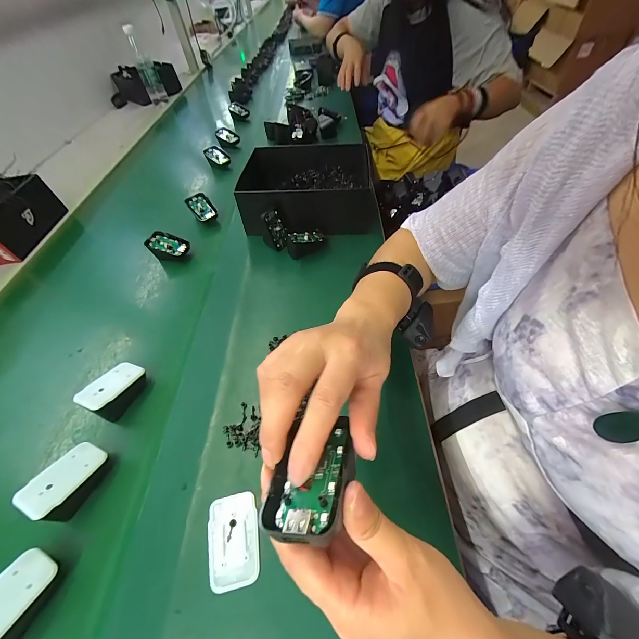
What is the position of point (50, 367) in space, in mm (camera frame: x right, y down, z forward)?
(-512, 92, 559)

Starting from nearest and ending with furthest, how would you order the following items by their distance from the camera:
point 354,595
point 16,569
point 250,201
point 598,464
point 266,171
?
point 354,595
point 598,464
point 16,569
point 250,201
point 266,171

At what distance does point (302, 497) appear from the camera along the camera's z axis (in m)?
0.159

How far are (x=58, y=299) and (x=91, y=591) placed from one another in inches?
22.51

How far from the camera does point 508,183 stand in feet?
0.774

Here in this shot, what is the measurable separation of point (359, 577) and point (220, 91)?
1.646 m

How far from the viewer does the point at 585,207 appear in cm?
18.6

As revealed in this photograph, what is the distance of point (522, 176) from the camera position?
222mm

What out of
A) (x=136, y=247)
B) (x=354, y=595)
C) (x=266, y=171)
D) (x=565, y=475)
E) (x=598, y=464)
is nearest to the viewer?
(x=354, y=595)

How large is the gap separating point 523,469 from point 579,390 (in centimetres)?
13.2

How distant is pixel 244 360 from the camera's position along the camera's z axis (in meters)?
0.384

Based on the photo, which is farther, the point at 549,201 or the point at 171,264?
the point at 171,264

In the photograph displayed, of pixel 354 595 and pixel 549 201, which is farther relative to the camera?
pixel 549 201

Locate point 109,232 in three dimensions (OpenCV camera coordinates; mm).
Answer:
(-520, -215, 725)

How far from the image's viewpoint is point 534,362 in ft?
0.721

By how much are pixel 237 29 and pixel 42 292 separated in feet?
6.519

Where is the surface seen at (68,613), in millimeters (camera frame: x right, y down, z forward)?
(-213, 249, 249)

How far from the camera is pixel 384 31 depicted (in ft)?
2.570

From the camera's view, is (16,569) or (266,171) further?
(266,171)

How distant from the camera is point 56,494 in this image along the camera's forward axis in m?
0.276

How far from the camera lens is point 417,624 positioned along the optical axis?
13.9 centimetres

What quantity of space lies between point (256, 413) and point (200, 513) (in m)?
0.107

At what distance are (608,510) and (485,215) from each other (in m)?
0.225
